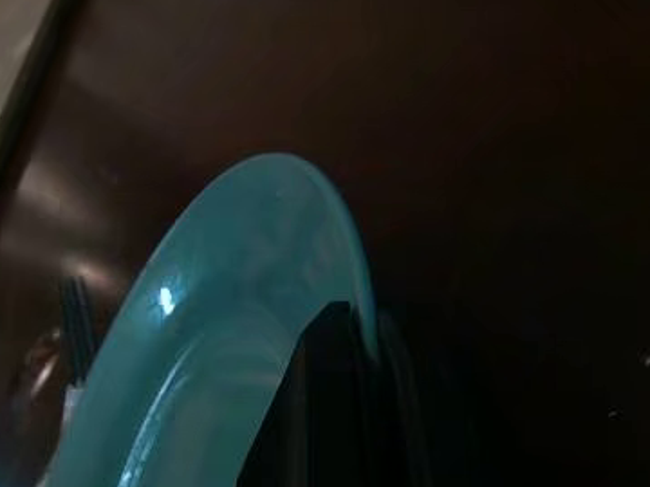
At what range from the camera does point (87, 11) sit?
58.3 centimetres

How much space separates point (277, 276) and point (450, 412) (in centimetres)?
10.7

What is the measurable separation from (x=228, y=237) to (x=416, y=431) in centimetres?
12.5

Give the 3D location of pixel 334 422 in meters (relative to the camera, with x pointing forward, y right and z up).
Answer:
(0.077, 0.001, -0.019)

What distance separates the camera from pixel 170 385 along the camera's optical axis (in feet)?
0.723

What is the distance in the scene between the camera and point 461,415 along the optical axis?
0.255 ft

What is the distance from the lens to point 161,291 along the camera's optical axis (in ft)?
0.716

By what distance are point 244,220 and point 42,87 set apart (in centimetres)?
45.2

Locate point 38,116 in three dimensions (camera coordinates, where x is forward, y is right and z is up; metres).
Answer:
(0.544, -0.218, 0.097)

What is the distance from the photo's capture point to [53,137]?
0.500 metres

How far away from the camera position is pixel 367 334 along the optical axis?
0.093 meters

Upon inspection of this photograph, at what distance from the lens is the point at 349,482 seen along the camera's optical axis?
0.071 metres

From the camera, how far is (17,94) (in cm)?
56.1

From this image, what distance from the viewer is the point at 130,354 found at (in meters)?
0.225

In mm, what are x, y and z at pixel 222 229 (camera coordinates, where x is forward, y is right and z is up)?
(194, -27, 4)

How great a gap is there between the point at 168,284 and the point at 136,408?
4.1 centimetres
